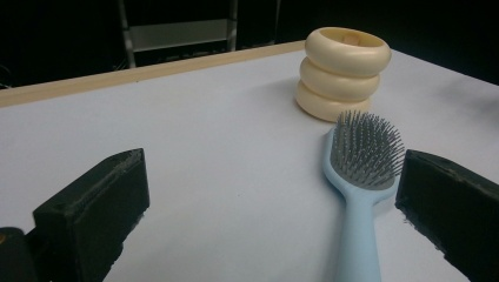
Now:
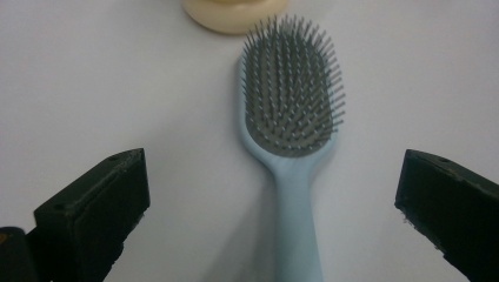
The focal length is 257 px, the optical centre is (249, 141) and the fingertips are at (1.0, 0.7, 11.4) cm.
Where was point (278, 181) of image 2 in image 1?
[348, 202]
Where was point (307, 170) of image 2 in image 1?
[372, 200]
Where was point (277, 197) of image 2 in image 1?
[345, 215]
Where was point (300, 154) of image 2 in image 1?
[368, 188]
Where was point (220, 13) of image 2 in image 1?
[320, 104]
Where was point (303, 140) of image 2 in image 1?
[371, 178]
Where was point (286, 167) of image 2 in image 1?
[356, 192]
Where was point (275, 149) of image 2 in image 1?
[350, 179]
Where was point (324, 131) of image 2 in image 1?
[387, 177]
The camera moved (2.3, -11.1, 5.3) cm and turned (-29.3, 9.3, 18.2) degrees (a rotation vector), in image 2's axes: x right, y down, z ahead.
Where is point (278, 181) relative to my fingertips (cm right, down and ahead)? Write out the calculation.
Match in image 1: (348, 202)
Lens distortion: small
Corrected for the turn = (348, 202) rotated by (29.3, -9.3, -18.2) degrees = (298, 42)
Parallax in y = 42 - 181 = -139 px
Pixels from centre = 42 - 141 = -99 px
Depth = (focal length * move down - pixels from centre * move ahead) / parallax = (257 * (-11.1) - (-99) * 5.3) / (-139) = (-2852.7 - (-524.7)) / (-139) = -2328 / (-139) = 16.7 cm
Right of the camera = (x - centre x) * depth / focal length = (278 - 249) * 16.7 / 257 = 1.9 cm
Down from the camera = (y - centre y) * depth / focal length = (181 - 141) * 16.7 / 257 = 2.6 cm
From the fingertips = (right, down, depth) - fingertips = (1.9, 2.6, 16.7) - (1.0, 0.7, 11.4) = (0.9, 1.9, 5.3) cm
Between the fingers? no
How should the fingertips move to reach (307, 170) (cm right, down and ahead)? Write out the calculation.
Match in image 1: (372, 200)
Lens distortion: small
Corrected for the turn = (372, 200) rotated by (29.3, -9.3, -18.2) degrees = (320, 33)
Parallax in y = 33 - 170 = -137 px
Pixels from centre = 33 - 141 = -108 px
Depth = (focal length * move down - pixels from centre * move ahead) / parallax = (257 * (-11.1) - (-108) * 5.3) / (-137) = (-2852.7 - (-572.4)) / (-137) = -2280.3 / (-137) = 16.6 cm
Right of the camera = (x - centre x) * depth / focal length = (307 - 249) * 16.6 / 257 = 3.7 cm
Down from the camera = (y - centre y) * depth / focal length = (170 - 141) * 16.6 / 257 = 1.9 cm
From the fingertips = (right, down, depth) - fingertips = (3.7, 1.9, 16.6) - (1.0, 0.7, 11.4) = (2.7, 1.2, 5.2) cm
Between the fingers? no
